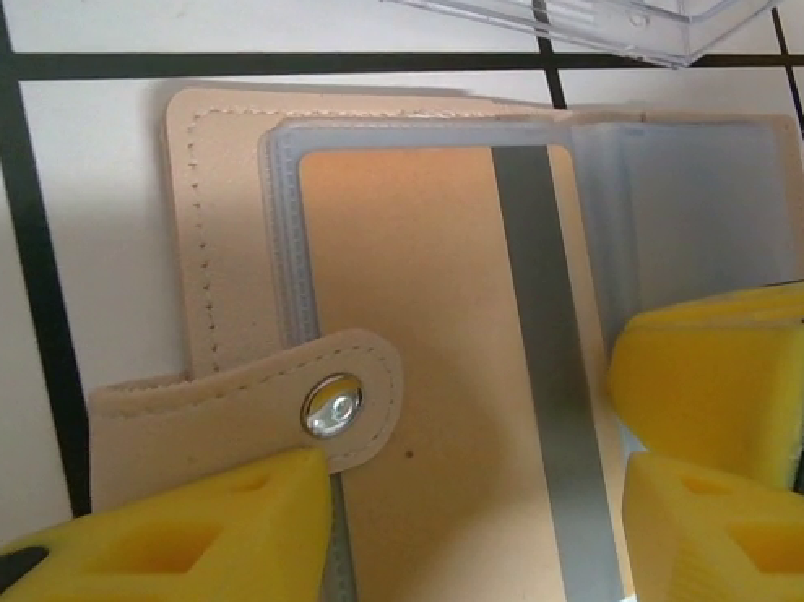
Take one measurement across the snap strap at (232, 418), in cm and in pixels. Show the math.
Physical size ≈ 4.3 cm
Endpoints: (89, 441), (402, 391)
Size in pixels = √((402 − 89)² + (441 − 391)²) = 317 px
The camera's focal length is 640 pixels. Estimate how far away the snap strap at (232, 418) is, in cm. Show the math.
Distance from the camera = focal length × physical size / size in pixels = 640 × 4.3 / 317 = 8.7 cm
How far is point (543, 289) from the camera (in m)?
0.123
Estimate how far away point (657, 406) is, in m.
0.109
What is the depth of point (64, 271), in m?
0.085
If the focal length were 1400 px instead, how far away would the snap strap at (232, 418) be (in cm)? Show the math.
Distance from the camera = focal length × physical size / size in pixels = 1400 × 4.3 / 317 = 19.0 cm
